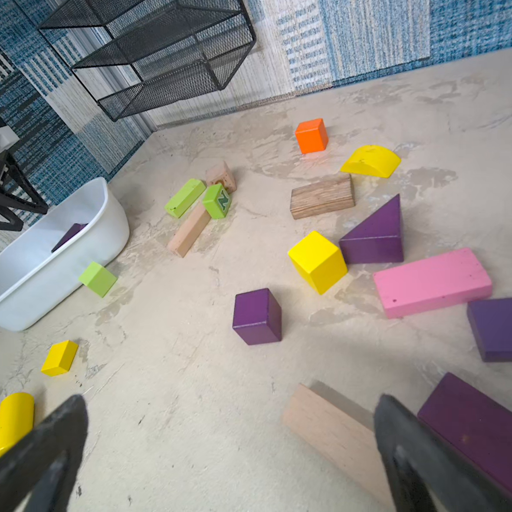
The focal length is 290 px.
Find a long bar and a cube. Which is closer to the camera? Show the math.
Long bar: at (510, 447), depth ≈ 13.1 cm
Cube: at (257, 315), depth ≈ 21.8 cm
Comparison: 13.1 < 21.8
Closer to the camera: long bar
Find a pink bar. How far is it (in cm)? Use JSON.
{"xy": [431, 282], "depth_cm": 18.9}
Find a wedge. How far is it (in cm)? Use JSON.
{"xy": [373, 237], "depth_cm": 21.3}
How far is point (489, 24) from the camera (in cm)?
33.5
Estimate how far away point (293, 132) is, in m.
0.412
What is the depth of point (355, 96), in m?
0.393
